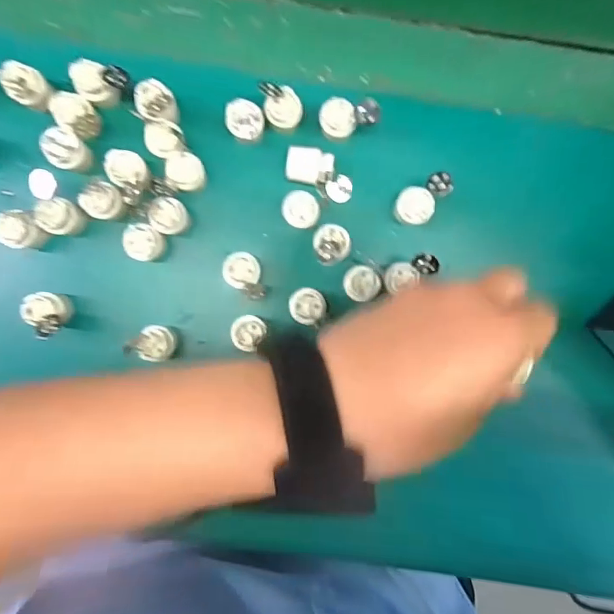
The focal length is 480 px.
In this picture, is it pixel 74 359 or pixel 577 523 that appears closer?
pixel 577 523

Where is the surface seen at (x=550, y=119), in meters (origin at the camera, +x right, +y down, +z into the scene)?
(0.160, -0.124, 0.317)

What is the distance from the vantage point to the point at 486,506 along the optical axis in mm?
338

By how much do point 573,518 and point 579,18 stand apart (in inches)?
13.74

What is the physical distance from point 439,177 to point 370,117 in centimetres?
5.4

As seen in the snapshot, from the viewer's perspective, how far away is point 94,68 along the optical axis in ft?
0.911

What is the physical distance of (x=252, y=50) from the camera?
0.999ft

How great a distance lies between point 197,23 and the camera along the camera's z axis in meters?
0.307

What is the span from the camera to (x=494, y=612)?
25.09 inches

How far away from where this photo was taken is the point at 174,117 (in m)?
0.291

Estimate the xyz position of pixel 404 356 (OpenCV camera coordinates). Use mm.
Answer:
(39, 20, 192)

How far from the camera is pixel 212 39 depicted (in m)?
0.305

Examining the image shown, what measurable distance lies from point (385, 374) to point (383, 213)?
17.7cm

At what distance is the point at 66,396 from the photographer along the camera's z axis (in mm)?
258

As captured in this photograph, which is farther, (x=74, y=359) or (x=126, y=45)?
(x=74, y=359)

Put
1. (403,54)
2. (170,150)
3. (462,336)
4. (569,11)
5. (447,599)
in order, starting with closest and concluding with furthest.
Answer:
(462,336) < (170,150) < (403,54) < (569,11) < (447,599)

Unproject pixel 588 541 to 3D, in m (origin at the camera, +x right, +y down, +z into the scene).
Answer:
(0.176, 0.147, 0.301)

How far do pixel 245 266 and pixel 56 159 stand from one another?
12.5 centimetres

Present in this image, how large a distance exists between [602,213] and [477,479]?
20.3cm

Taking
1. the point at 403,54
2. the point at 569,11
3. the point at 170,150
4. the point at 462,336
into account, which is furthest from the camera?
the point at 569,11

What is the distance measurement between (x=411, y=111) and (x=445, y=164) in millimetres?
41

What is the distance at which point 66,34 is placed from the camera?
0.996 feet

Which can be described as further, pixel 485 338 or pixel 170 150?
pixel 170 150
